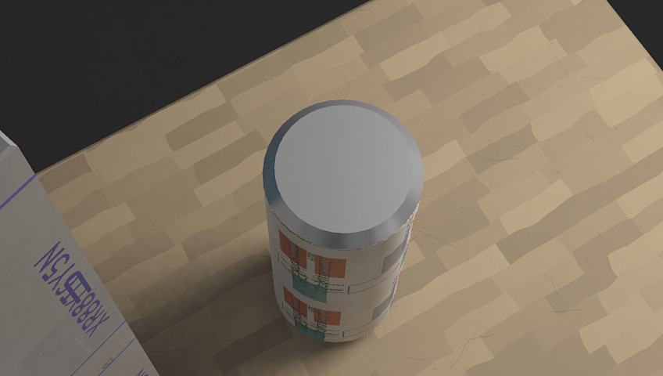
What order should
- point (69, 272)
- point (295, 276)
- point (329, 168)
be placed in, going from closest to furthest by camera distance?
point (69, 272) < point (329, 168) < point (295, 276)

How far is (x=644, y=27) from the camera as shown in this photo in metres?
1.336

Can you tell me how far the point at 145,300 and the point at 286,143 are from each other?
14.9 cm

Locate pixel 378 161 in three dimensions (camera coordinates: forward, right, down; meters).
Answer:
(0.354, 0.015, -0.009)

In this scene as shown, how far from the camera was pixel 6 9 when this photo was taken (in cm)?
132.9

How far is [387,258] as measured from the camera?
0.373 metres

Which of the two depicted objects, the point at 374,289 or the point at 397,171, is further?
the point at 374,289

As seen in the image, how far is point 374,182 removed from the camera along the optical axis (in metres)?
0.352

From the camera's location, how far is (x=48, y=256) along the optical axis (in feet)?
0.719

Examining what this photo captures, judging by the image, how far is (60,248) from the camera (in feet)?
0.726

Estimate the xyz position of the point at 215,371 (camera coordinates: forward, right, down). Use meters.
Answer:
(0.463, -0.049, 0.078)

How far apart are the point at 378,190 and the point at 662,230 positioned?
0.638 feet

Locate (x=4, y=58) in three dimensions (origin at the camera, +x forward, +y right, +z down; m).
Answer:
(1.304, -0.392, -0.155)

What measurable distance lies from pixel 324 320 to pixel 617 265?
0.462 feet

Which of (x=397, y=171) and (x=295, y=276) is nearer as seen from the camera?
(x=397, y=171)

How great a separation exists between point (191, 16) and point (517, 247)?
0.913 meters

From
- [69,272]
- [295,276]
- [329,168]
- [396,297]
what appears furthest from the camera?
[396,297]

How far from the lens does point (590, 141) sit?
0.506 metres

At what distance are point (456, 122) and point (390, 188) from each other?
16.5cm

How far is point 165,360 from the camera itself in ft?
1.524

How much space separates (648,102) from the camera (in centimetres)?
51.4

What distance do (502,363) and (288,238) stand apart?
0.495 feet

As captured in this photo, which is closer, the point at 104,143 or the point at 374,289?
the point at 374,289
